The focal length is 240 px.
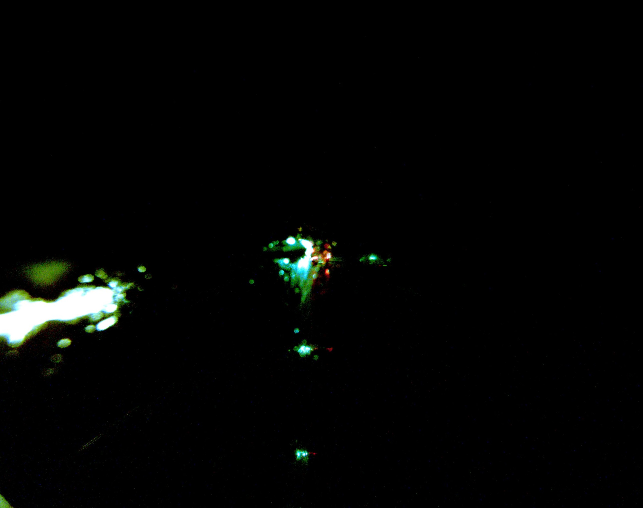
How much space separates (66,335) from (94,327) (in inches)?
14.3

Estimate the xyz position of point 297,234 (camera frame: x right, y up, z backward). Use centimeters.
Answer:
(-630, 387, -5309)

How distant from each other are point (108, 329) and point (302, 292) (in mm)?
6920

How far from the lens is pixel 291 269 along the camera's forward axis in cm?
5268

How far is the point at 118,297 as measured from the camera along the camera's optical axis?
3384mm

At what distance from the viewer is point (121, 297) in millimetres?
3379

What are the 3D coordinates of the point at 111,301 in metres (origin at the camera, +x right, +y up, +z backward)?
(-2.97, -0.67, -3.32)

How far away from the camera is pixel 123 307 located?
3235mm

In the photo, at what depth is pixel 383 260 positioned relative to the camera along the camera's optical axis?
2593cm

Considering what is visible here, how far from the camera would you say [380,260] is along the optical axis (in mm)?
25816

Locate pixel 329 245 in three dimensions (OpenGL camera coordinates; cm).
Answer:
(83, 161, -5335)

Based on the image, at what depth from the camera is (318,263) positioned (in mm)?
24448

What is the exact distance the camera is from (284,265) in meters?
52.7

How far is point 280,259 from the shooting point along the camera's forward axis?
172ft
